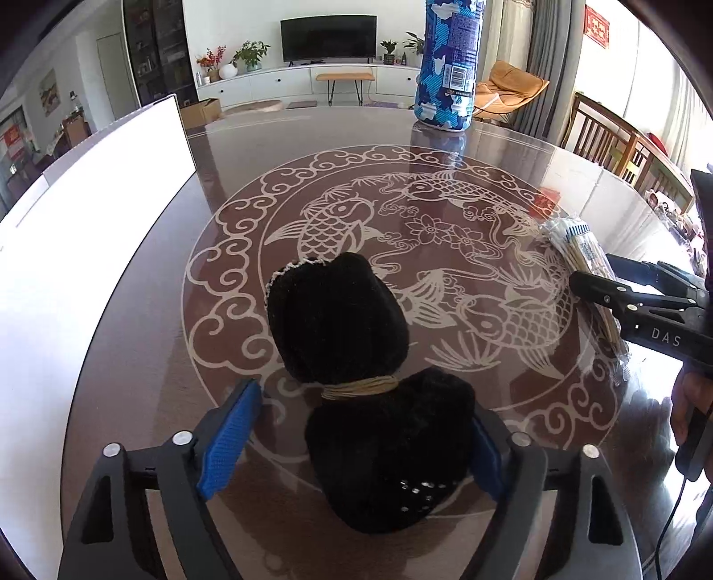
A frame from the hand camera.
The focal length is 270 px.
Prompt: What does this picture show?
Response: A gripper reaches towards a black cloth item tied with a tan band on a glossy round table decorated with fish, with a living room behind it.

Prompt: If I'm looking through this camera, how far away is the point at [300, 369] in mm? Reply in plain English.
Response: The point at [300, 369] has a depth from the camera of 108 mm.

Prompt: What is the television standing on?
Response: A long white cabinet

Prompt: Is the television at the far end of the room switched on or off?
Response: It looks switched off

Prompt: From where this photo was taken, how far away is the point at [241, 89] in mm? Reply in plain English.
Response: The point at [241, 89] has a depth from the camera of 1889 mm.

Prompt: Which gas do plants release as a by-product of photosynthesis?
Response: Oxygen

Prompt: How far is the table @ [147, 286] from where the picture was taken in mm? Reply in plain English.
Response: The range from the camera to the table @ [147, 286] is 157 mm.

